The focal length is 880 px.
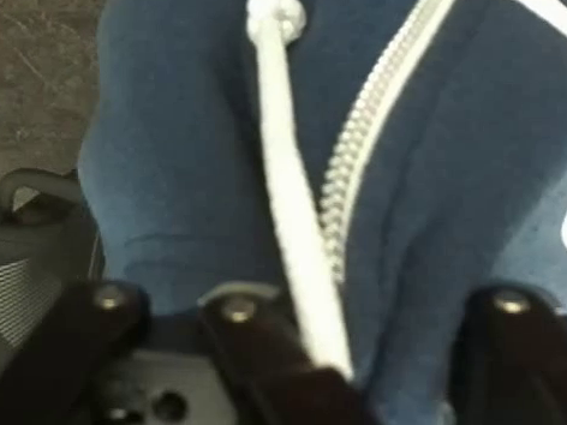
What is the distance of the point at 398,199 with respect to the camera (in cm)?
15.4

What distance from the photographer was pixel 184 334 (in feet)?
0.393

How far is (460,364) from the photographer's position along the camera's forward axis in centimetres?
13.6

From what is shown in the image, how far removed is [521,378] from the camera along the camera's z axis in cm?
11.2

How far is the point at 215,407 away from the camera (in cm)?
11.4

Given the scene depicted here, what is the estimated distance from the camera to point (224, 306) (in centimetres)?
12.3

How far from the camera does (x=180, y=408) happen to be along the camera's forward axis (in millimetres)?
109

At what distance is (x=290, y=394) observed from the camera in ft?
0.343

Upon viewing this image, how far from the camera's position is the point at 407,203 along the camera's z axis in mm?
153
